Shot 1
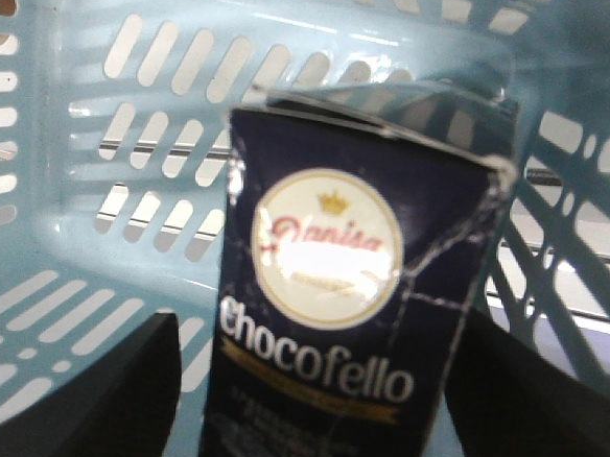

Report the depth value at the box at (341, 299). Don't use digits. Eight centimetres
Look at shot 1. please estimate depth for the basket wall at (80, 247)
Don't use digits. Twenty-eight centimetres
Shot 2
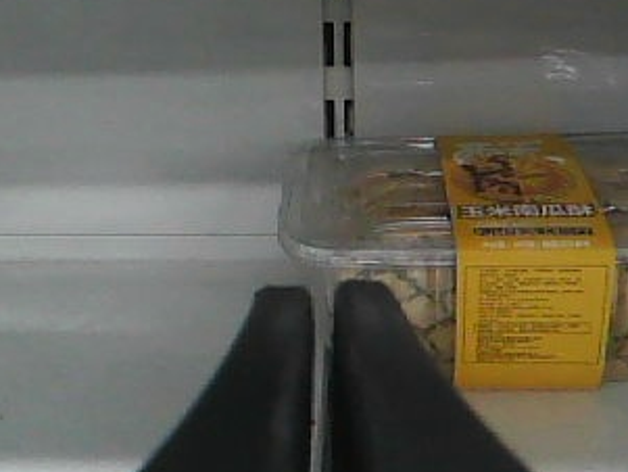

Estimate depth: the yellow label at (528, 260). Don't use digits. Fifty centimetres
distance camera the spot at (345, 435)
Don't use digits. Ten centimetres
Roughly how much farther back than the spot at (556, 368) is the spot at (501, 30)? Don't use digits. Eight centimetres
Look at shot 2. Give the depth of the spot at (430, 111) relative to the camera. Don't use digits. Sixty-four centimetres
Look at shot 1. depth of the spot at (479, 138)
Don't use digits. Nine centimetres
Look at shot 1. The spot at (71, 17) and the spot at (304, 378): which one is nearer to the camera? The spot at (304, 378)
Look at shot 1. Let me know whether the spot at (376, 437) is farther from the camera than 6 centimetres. Yep
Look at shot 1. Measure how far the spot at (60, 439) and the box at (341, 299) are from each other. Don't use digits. Four centimetres
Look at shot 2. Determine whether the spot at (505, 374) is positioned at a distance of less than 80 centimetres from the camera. Yep
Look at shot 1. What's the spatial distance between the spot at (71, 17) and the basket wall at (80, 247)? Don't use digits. Twelve centimetres
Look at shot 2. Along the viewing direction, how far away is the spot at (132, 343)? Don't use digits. Sixty-one centimetres
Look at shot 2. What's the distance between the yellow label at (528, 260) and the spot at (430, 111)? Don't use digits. Seventeen centimetres
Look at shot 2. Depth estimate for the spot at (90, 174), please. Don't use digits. Sixty-eight centimetres
